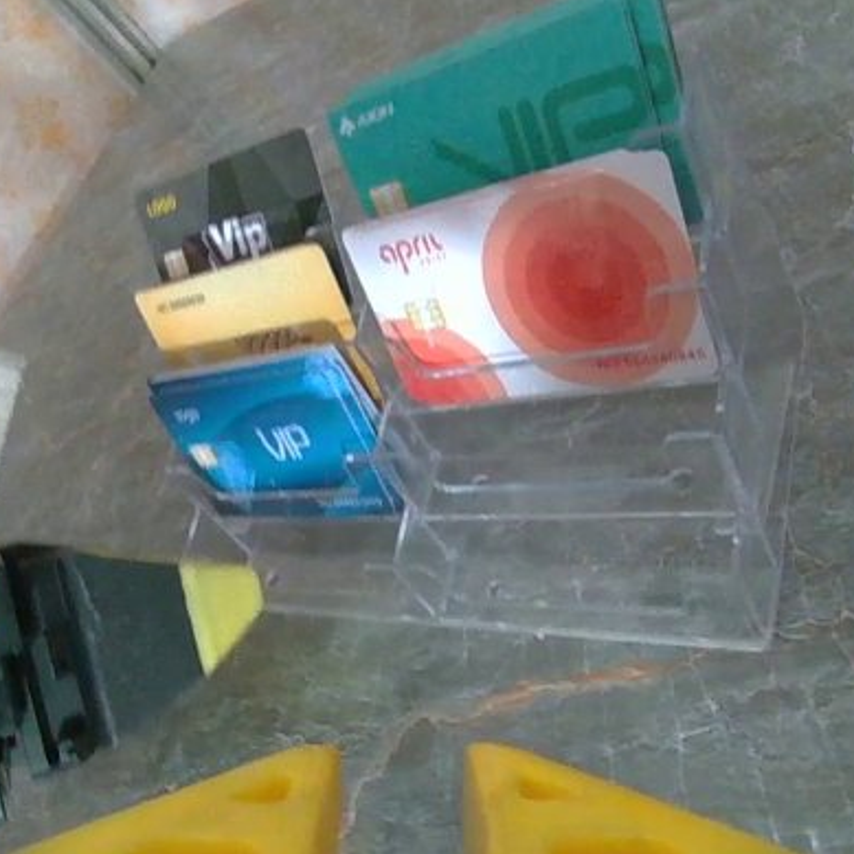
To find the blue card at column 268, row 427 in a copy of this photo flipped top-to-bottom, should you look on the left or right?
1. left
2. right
1
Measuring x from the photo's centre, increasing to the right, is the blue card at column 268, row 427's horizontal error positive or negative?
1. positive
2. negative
2
